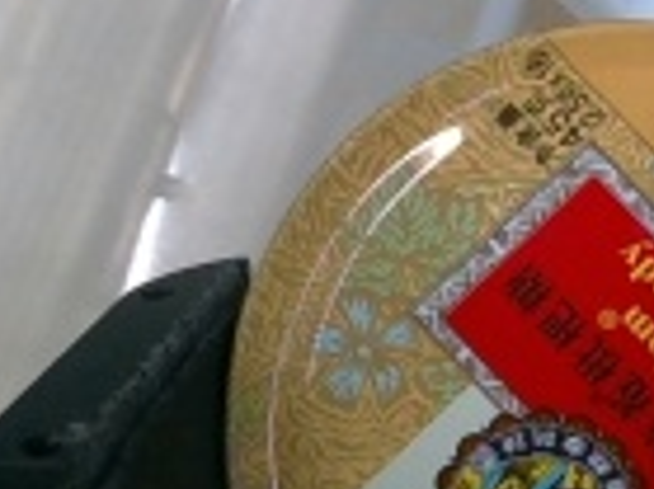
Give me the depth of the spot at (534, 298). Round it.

About 8 cm.

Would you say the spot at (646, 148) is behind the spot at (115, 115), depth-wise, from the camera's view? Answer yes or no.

No.

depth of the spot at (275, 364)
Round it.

About 9 cm.

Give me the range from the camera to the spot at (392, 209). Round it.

About 8 cm.

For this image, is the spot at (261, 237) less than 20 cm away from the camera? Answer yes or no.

No.

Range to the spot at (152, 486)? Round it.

About 8 cm.

